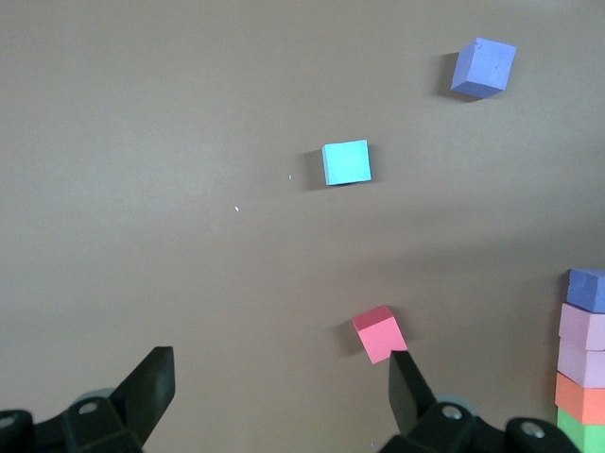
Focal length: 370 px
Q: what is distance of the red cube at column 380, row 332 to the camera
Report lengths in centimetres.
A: 56.7 cm
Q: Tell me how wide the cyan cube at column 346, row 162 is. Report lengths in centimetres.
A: 6.8 cm
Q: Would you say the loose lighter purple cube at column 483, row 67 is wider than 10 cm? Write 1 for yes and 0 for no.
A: 0
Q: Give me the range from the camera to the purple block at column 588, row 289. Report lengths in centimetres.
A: 58.3 cm
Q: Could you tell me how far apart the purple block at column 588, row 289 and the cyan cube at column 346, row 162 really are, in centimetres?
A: 44.2 cm
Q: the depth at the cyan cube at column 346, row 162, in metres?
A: 0.536 m
